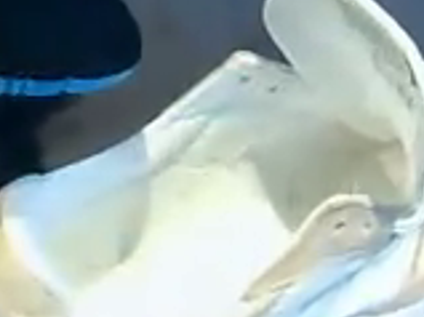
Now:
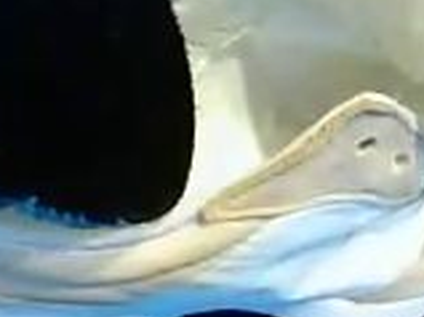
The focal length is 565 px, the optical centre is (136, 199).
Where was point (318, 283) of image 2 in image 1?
[341, 311]
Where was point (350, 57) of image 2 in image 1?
[330, 142]
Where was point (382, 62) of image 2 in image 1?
[355, 139]
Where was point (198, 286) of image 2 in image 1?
out of view
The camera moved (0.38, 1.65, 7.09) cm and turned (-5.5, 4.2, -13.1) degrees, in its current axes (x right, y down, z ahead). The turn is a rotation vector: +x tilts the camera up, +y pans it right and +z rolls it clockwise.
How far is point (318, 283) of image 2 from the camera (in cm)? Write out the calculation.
Same point in image 1: (341, 311)
Lens distortion: too large to triangulate
Estimated depth: about 15.9 cm
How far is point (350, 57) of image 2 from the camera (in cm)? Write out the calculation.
Same point in image 1: (330, 142)
Lens distortion: too large to triangulate
Estimated depth: about 17.8 cm
